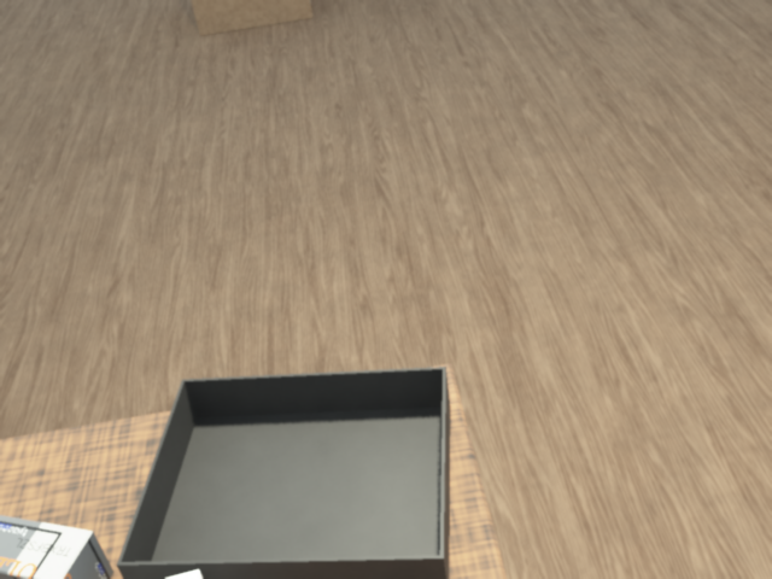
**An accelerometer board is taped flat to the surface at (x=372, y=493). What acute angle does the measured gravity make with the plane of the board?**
90 deg

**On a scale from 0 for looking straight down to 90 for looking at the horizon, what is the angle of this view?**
53 deg

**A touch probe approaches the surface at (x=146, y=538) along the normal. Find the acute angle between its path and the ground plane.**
0 deg

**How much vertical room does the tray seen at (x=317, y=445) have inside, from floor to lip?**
3.2 cm

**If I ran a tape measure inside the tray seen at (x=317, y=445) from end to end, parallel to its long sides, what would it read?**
15.9 cm

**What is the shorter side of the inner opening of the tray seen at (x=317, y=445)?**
12.9 cm

